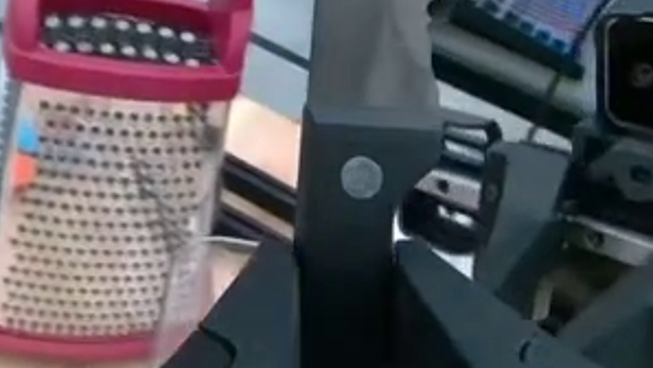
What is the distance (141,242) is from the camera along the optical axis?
0.388 metres

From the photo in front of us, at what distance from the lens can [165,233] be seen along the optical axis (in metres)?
0.390

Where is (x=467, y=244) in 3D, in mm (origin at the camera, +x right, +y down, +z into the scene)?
(57, 24, 294)

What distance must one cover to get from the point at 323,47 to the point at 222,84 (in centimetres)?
24.7

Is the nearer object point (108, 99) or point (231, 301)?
point (231, 301)

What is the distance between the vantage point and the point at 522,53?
78.4 cm

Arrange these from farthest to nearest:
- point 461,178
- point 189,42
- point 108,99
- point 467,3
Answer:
point 467,3 > point 189,42 > point 108,99 > point 461,178

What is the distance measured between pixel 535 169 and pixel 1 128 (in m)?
0.253

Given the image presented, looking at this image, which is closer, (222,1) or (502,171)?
(502,171)

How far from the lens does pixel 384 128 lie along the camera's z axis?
96 millimetres

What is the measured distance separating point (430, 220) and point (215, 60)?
13.3 cm

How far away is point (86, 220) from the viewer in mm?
367

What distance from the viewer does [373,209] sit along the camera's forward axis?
3.83 inches

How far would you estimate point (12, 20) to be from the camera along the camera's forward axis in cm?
30.6

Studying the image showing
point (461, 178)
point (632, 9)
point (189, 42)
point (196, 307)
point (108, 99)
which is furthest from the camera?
point (196, 307)

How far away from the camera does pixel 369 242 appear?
0.320 ft

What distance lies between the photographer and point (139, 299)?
0.409 m

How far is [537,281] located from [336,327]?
0.457ft

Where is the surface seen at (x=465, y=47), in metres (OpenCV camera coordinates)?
(0.150, -0.150, 0.778)

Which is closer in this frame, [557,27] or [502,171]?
[502,171]

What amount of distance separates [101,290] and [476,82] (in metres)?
0.507

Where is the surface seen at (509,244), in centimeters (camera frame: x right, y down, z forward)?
(5.3, 1.7, 21.3)
